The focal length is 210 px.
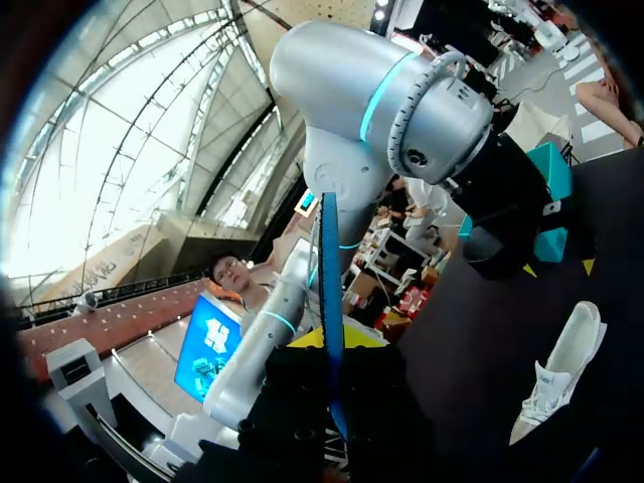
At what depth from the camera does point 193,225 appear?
187.70 inches

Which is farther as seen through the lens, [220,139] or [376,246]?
[220,139]

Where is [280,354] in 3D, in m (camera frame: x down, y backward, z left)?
(0.046, -0.080, 0.024)

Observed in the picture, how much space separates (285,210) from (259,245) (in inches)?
59.71

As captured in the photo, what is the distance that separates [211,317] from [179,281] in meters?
4.21

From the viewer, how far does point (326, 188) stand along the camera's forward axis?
0.24 meters

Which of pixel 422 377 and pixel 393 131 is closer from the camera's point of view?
pixel 393 131

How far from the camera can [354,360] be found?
76 mm

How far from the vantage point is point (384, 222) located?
133.46 inches

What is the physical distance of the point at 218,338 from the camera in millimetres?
1179

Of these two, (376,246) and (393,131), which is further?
(376,246)

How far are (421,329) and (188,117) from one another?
16.943ft

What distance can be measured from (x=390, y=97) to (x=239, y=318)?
1430mm

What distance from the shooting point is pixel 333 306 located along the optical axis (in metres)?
0.09

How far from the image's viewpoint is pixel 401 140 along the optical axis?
0.14m

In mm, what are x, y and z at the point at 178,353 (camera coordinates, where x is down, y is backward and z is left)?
(1449, -2020, 2160)

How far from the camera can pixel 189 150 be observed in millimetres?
3683
